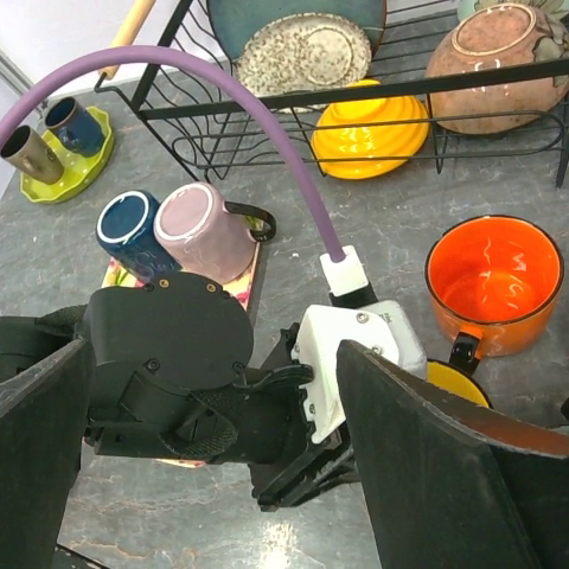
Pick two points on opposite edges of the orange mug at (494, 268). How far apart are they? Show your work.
Real size ≈ 10.9 cm
Edge pixels: (494, 216), (494, 356)
Size in the image = 356 - 216 = 140 px
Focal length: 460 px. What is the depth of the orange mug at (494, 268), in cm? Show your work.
Depth = focal length · real size / size in the image = 460 · 10.9 / 140 = 35.8 cm
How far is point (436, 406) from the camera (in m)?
0.089
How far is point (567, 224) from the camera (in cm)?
39.9
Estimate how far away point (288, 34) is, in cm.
55.3
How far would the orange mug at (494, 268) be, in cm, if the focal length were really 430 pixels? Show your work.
Depth = focal length · real size / size in the image = 430 · 10.9 / 140 = 33.5 cm
